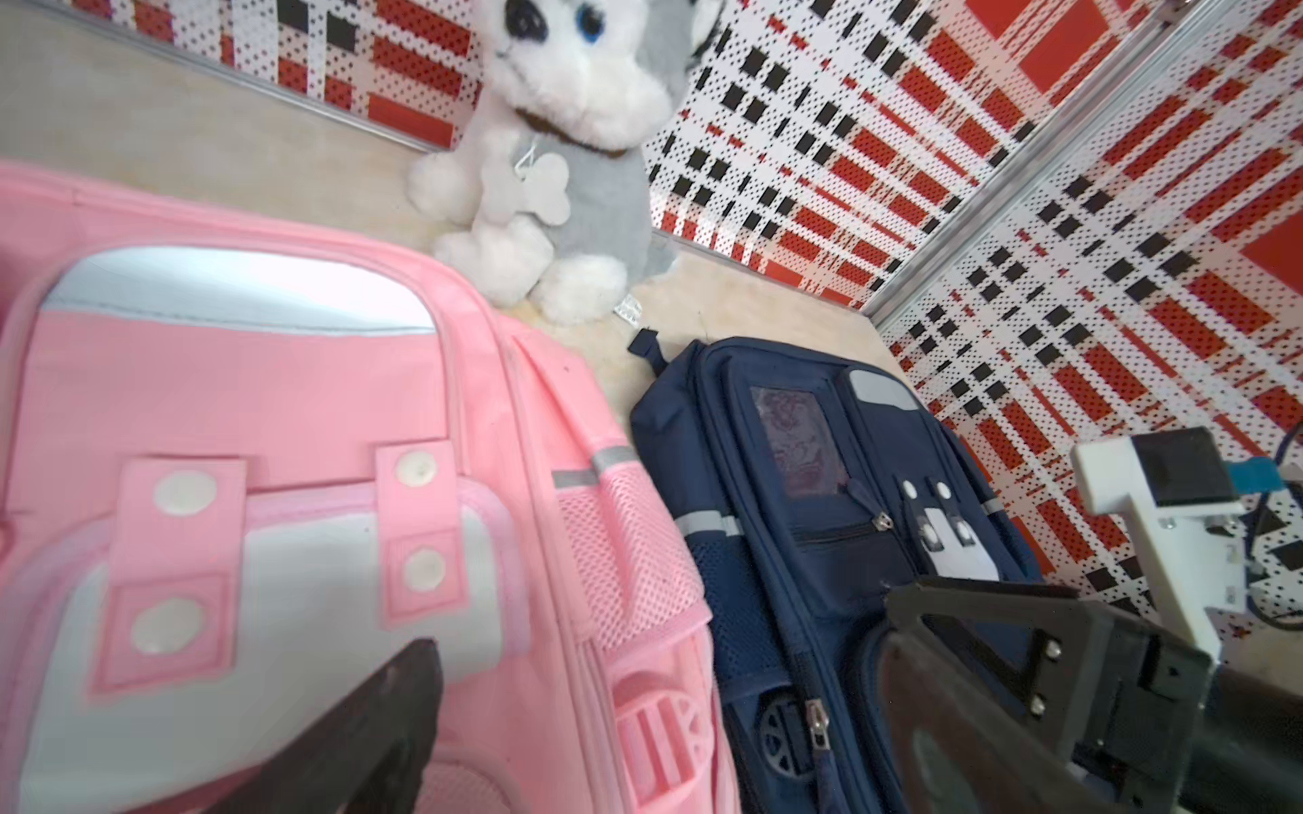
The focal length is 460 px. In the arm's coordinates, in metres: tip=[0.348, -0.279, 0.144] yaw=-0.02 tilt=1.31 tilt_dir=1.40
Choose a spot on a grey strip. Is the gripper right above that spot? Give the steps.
Grey strip: pixel (608, 456)
Going straight down, the gripper lands at: (527, 744)
Offset right in the image ≈ 0.016 m
Offset up in the image ≈ 0.109 m
Image right, in the arm's axes = (cos(yaw), sin(yaw)) = (cos(-0.02), sin(-0.02)) = (1.000, -0.020)
Image up, in the arm's axes = (-sin(yaw), cos(yaw)) = (0.020, 1.000)
Move = offset right * image right + offset up * image up = 0.016 * (1.000, -0.020) + 0.109 * (0.020, 1.000) = (0.018, 0.109) m
Goal = tip + move = (0.348, -0.279) + (0.018, 0.109) = (0.366, -0.170) m
Distance to move = sqrt(0.018^2 + 0.109^2) = 0.110 m
Lined up (within 0.02 m)? 0.110 >= 0.02, so no
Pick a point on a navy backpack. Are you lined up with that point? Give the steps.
Navy backpack: pixel (825, 496)
Going straight down, the gripper lands at: (527, 744)
Offset right in the image ≈ 0.180 m
Offset up in the image ≈ 0.148 m
Image right, in the arm's axes = (cos(yaw), sin(yaw)) = (cos(-0.02), sin(-0.02)) = (1.000, -0.020)
Image up, in the arm's axes = (-sin(yaw), cos(yaw)) = (0.020, 1.000)
Move = offset right * image right + offset up * image up = 0.180 * (1.000, -0.020) + 0.148 * (0.020, 1.000) = (0.183, 0.144) m
Goal = tip + move = (0.348, -0.279) + (0.183, 0.144) = (0.531, -0.135) m
Distance to move = sqrt(0.183^2 + 0.144^2) = 0.233 m
Lined up (within 0.02 m)? 0.233 >= 0.02, so no
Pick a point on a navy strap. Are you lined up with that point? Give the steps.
Navy strap: pixel (645, 346)
Going straight down, the gripper lands at: (527, 744)
Offset right in the image ≈ 0.048 m
Offset up in the image ≈ 0.239 m
Image right, in the arm's axes = (cos(yaw), sin(yaw)) = (cos(-0.02), sin(-0.02)) = (1.000, -0.020)
Image up, in the arm's axes = (-sin(yaw), cos(yaw)) = (0.020, 1.000)
Move = offset right * image right + offset up * image up = 0.048 * (1.000, -0.020) + 0.239 * (0.020, 1.000) = (0.053, 0.238) m
Goal = tip + move = (0.348, -0.279) + (0.053, 0.238) = (0.401, -0.041) m
Distance to move = sqrt(0.053^2 + 0.238^2) = 0.244 m
Lined up (within 0.02 m)? 0.244 >= 0.02, so no
